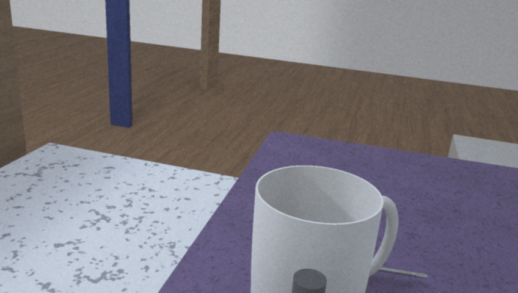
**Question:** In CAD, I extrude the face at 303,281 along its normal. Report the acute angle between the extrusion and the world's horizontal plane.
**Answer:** about 90°

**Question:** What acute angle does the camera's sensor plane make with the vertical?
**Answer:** about 22°

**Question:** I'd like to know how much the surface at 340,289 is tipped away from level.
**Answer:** about 88°

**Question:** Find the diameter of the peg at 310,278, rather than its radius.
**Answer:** about 19 millimetres

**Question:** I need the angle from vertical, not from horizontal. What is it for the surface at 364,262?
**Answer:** about 1°

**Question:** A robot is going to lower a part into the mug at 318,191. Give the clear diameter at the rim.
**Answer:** about 93 millimetres

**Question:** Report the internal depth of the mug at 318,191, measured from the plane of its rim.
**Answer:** about 117 millimetres

